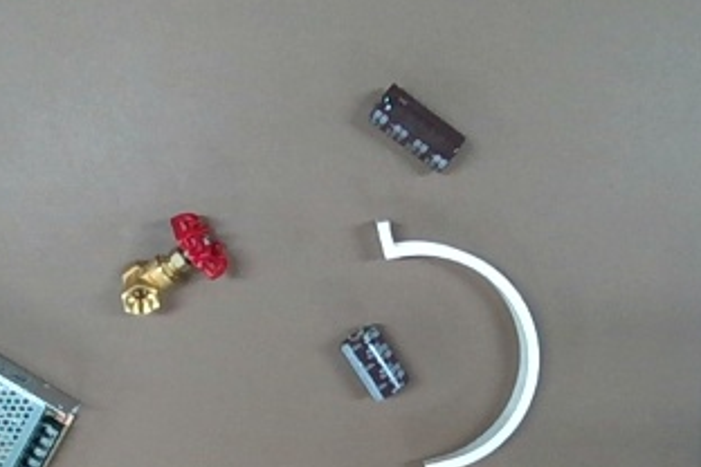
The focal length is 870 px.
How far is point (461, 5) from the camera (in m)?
0.581
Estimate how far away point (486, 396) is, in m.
0.622
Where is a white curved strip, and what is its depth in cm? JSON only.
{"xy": [526, 373], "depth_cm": 59.7}
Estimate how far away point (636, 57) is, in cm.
57.9
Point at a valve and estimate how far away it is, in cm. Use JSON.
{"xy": [198, 250], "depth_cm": 57.3}
